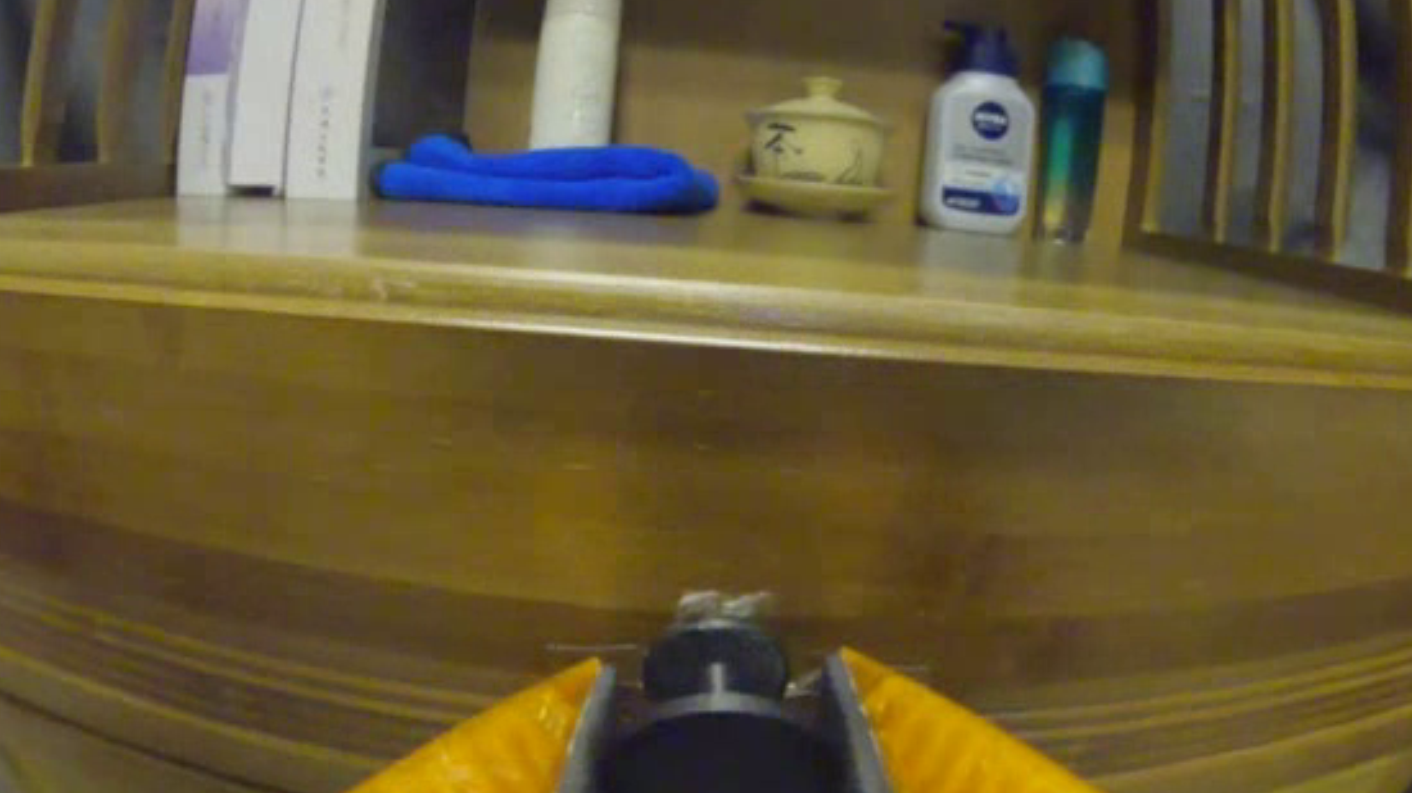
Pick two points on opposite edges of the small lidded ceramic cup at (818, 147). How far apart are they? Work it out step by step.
Physical size ≈ 8.5 cm
Edge pixels: (745, 147), (886, 147)
Size in the image = 886 - 745 = 141 px
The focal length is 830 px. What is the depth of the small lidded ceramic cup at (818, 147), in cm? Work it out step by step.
Distance from the camera = focal length * physical size / size in the image = 830 * 8.5 / 141 = 50.0 cm
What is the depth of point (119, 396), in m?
0.136
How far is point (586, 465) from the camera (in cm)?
14.2
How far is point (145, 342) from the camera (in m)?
0.134
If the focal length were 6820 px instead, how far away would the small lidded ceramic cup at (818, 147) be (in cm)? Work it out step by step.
Distance from the camera = focal length * physical size / size in the image = 6820 * 8.5 / 141 = 411.1 cm
